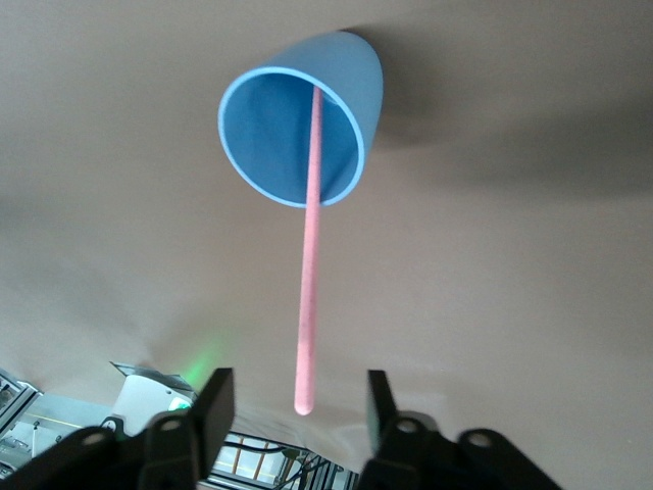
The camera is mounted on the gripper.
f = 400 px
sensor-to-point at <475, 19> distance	22 cm.
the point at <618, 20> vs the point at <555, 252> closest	The point at <618, 20>.
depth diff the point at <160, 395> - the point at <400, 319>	33 cm.
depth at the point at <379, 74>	24 cm.
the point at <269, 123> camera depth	23 cm.
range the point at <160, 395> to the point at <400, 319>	57 cm.
